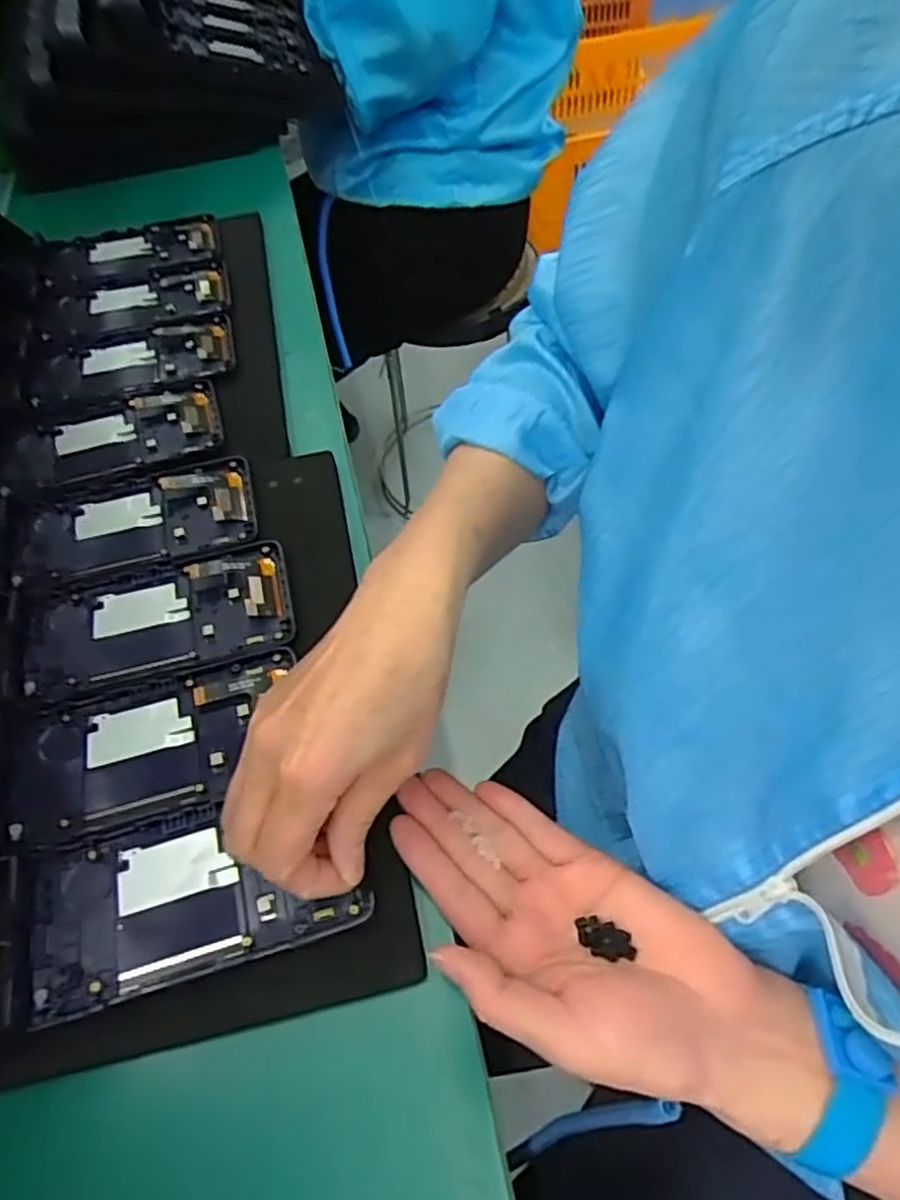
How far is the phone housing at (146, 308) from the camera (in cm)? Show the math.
Edge pixels: (37, 330), (229, 290)
Real span ≈ 16.7 cm
Span in pixels = √((229 - 37)² + (330 - 290)²) = 196 px
Focal length ≈ 720 px
Distance from the camera = focal length × real span / span in pixels = 720 × 16.7 / 196 = 61.3 cm
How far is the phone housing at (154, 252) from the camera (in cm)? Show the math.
Edge pixels: (77, 267), (217, 240)
Real span ≈ 13.1 cm
Span in pixels = √((217 - 77)² + (267 - 240)²) = 143 px
Distance from the camera = focal length × real span / span in pixels = 720 × 13.1 / 143 = 66.0 cm
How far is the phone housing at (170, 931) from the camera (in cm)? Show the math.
Edge pixels: (8, 1005), (372, 888)
Real span ≈ 18.4 cm
Span in pixels = √((372 - 8)² + (1005 - 888)²) = 382 px
Distance from the camera = focal length × real span / span in pixels = 720 × 18.4 / 382 = 34.7 cm
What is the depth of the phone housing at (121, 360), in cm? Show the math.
Edge pixels: (32, 395), (234, 342)
Real span ≈ 16.6 cm
Span in pixels = √((234 - 32)² + (395 - 342)²) = 209 px
Distance from the camera = focal length × real span / span in pixels = 720 × 16.6 / 209 = 57.2 cm
